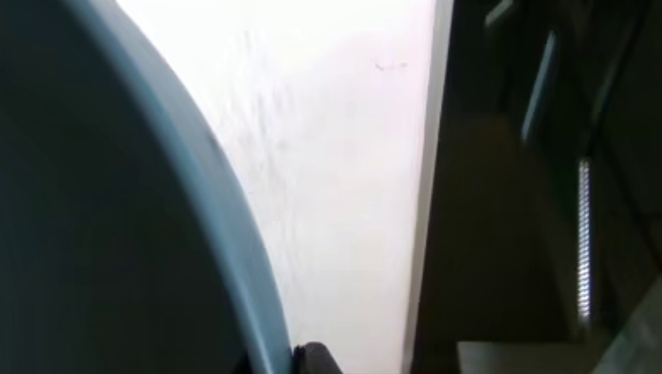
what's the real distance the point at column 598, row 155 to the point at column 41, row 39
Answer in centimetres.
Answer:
about 155.6 centimetres
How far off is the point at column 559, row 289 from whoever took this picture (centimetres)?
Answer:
about 182.5 centimetres
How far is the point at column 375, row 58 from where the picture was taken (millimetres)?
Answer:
about 652 millimetres
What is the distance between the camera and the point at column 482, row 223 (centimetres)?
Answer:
about 162.0 centimetres
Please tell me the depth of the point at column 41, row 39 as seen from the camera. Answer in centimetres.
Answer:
about 9.9 centimetres
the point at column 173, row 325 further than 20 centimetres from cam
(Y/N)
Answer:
N
